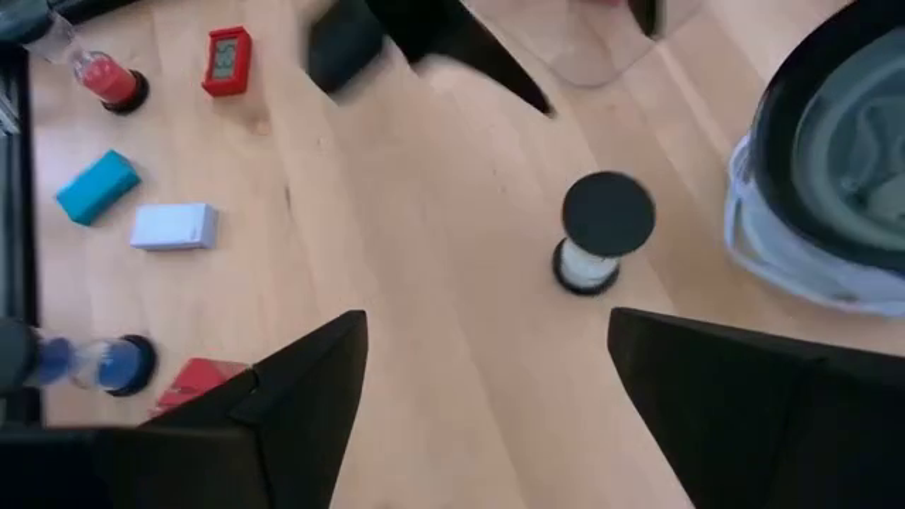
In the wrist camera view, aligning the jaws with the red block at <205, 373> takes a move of 165 mm left and 114 mm down.
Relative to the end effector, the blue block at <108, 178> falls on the left.
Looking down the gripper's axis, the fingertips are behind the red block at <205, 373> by 144 mm.
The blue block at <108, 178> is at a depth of 392 mm.
